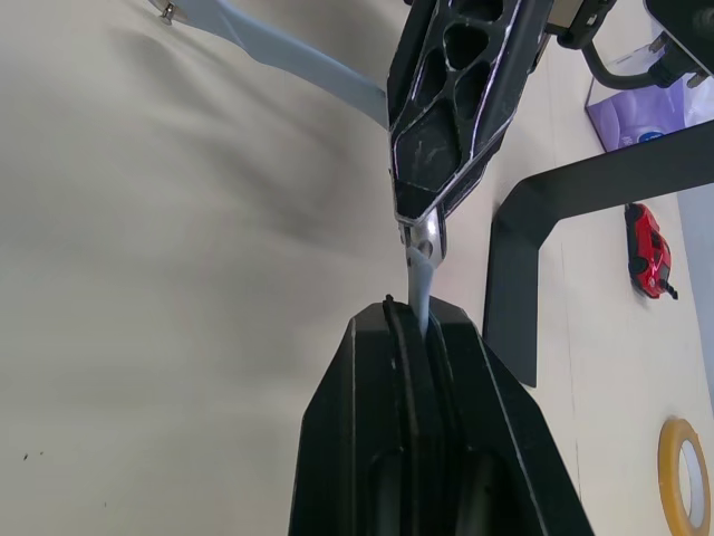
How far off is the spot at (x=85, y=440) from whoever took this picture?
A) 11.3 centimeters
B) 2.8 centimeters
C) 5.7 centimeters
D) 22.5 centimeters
A) 11.3 centimeters
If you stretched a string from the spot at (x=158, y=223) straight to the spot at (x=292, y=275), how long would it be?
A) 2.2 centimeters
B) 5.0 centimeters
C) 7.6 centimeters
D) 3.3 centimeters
B) 5.0 centimeters
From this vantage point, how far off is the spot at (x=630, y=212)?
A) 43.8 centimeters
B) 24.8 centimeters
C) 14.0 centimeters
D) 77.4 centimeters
A) 43.8 centimeters
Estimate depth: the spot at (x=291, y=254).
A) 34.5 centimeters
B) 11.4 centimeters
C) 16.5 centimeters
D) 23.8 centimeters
C) 16.5 centimeters
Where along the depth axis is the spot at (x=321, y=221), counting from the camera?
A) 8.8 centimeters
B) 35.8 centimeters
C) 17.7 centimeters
C) 17.7 centimeters
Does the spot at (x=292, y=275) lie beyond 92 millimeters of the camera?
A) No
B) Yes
B) Yes
